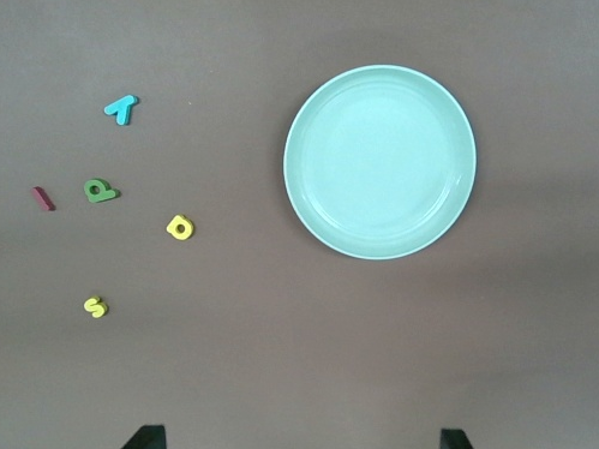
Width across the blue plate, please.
7.7 in
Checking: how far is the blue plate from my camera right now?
Looks like 19.4 in.
